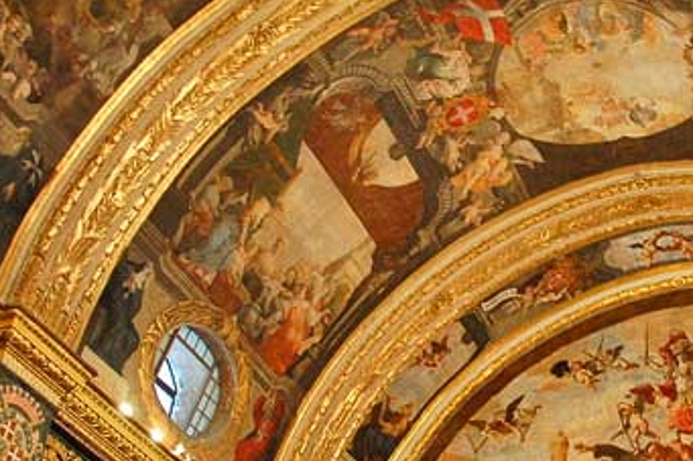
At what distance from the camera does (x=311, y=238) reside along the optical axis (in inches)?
614

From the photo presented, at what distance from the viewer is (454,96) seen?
15.2 m

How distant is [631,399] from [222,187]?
6.58 m

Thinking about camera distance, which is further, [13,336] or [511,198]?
[511,198]

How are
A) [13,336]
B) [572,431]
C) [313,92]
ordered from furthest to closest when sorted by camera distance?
[572,431]
[313,92]
[13,336]

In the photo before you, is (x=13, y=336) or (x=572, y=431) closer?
(x=13, y=336)

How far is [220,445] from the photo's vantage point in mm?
15149

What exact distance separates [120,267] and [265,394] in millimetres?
2931

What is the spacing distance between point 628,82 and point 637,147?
1.24 m

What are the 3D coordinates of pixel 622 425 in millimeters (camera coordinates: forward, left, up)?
(17086, -3748, -2655)

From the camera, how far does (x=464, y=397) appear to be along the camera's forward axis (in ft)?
58.5

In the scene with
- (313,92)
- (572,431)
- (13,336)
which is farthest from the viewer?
(572,431)

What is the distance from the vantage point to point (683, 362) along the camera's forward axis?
1728cm

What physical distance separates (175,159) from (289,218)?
6.04ft

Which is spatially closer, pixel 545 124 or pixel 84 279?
pixel 84 279

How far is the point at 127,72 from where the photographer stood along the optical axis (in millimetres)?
13500

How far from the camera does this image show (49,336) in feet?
40.8

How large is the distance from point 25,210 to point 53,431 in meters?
2.15

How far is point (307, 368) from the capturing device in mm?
16354

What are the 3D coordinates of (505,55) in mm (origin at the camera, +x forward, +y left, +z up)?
(14875, -1837, 2022)

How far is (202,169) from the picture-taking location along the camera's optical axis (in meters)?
14.3

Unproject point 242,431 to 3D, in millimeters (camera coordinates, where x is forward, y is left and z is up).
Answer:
(15495, 1223, -2404)

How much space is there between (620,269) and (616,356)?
1.24m
